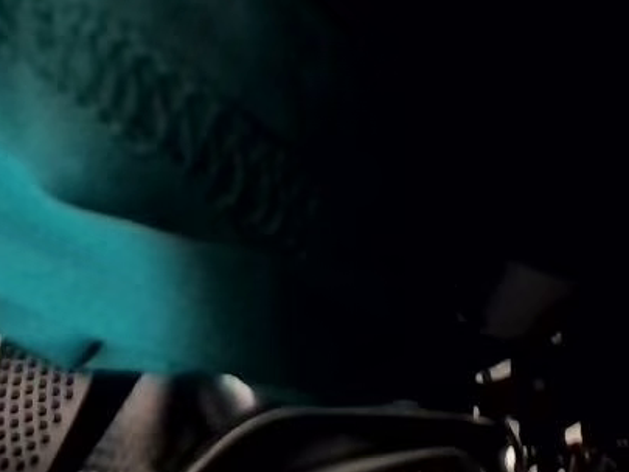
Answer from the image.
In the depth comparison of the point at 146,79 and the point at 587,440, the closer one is the point at 146,79.
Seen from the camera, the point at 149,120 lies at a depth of 4cm.
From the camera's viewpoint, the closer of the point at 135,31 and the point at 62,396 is the point at 135,31.
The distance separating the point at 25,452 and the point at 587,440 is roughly 12cm.
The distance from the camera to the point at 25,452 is 10cm.
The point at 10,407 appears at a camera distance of 10cm.
